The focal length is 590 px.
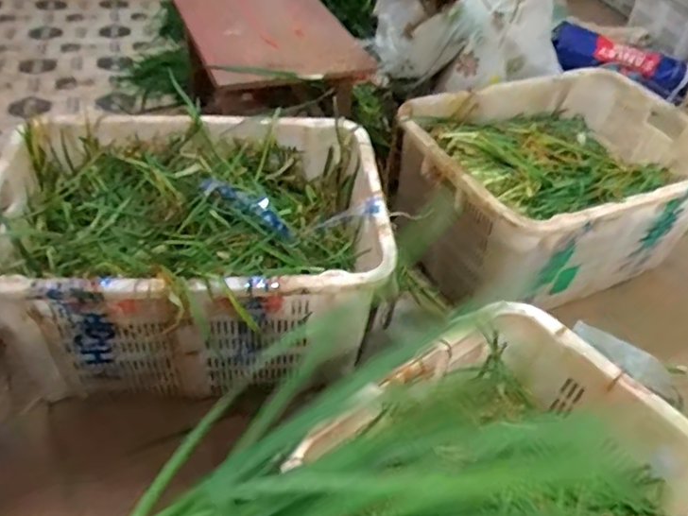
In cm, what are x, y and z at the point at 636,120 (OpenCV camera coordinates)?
(80.7, -37.9, 164.3)

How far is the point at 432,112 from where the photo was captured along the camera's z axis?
1443 mm

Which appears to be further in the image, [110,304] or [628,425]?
[110,304]

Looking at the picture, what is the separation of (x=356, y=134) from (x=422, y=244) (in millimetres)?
293

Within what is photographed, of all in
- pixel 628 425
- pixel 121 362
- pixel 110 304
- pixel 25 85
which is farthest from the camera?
pixel 25 85

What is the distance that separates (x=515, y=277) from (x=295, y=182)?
54.2 cm

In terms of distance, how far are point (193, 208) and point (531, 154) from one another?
762mm

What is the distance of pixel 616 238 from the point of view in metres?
1.262

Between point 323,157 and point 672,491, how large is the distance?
91.5cm

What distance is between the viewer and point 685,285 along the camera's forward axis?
1521 millimetres

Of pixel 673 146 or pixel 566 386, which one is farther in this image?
pixel 673 146

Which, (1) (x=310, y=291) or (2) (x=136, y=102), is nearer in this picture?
(1) (x=310, y=291)

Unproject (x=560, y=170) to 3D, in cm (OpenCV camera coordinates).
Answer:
(48.8, -19.7, 133.8)

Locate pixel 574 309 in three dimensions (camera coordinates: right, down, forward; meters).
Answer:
(0.556, 0.124, 1.439)

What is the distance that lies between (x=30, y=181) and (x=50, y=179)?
5.94 inches

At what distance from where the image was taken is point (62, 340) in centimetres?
101.1

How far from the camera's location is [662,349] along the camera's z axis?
54.71 inches

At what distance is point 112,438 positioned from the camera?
44.84 inches

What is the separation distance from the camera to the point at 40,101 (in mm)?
2084

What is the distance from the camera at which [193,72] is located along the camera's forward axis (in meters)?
2.187

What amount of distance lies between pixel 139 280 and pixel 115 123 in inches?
20.96

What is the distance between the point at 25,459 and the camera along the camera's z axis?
43.37 inches

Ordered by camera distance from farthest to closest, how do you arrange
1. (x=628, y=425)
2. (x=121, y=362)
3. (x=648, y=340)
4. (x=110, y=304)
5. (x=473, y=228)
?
(x=648, y=340), (x=473, y=228), (x=121, y=362), (x=110, y=304), (x=628, y=425)
